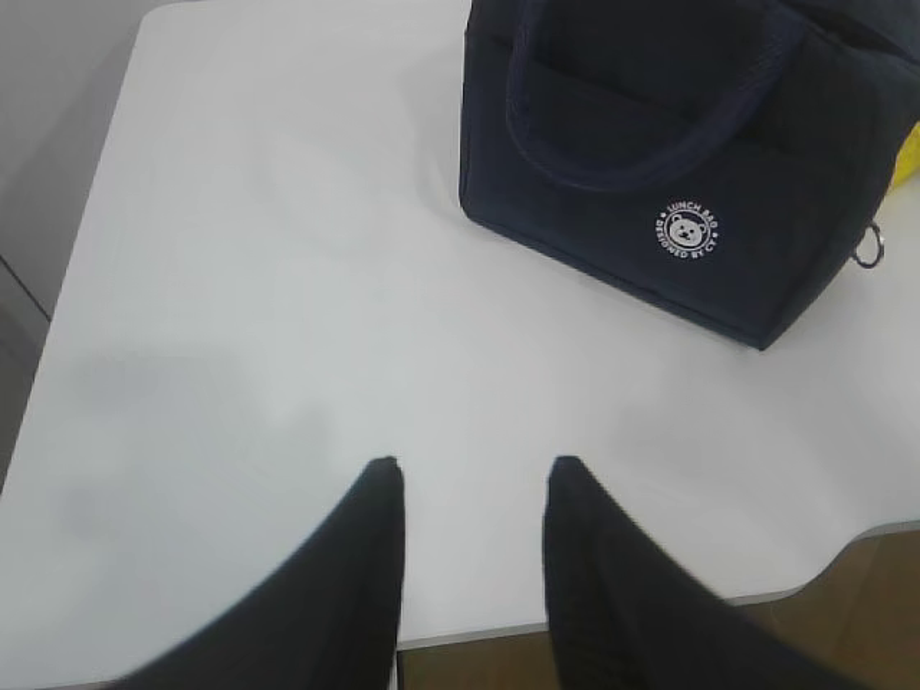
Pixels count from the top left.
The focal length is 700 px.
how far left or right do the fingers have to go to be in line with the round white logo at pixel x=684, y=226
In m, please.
right: 0.121m
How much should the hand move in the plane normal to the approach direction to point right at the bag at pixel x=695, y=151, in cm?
right: 11.1cm, then up: 2.9cm
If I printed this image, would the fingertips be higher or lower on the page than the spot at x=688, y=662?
higher
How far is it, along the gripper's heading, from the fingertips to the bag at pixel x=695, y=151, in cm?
25.7cm
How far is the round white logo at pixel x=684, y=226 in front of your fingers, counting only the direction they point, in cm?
29.1cm
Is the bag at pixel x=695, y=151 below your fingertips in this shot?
no
